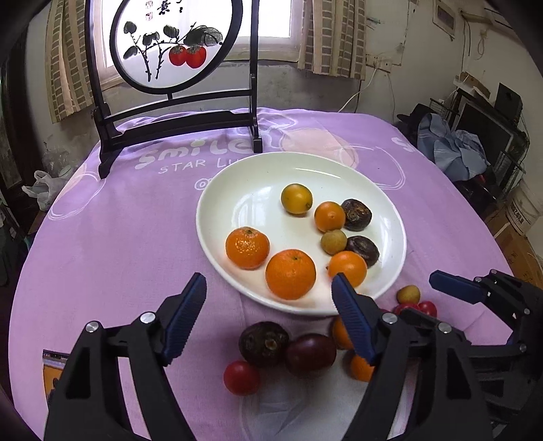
The estimated depth of the point at [179, 262] from the camera is 22 cm.
The estimated depth of the point at [170, 233] from the camera is 24 cm.
The estimated depth of the point at [329, 51] from the camera is 60 cm.
The estimated depth of the point at [227, 77] from the camera is 80 cm.
The estimated depth of the point at [302, 246] from the camera is 23 cm.
The estimated depth of the point at [231, 157] from the camera is 35 cm.
